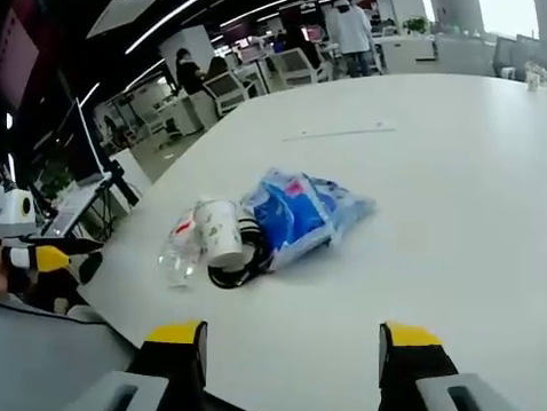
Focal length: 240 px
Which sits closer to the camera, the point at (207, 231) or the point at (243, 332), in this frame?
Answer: the point at (243, 332)
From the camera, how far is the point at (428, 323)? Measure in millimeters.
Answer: 188 mm
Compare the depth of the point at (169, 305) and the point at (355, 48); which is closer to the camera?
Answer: the point at (169, 305)
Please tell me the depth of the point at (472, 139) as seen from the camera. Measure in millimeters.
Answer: 373 mm
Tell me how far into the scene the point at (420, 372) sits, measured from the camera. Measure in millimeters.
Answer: 54 mm
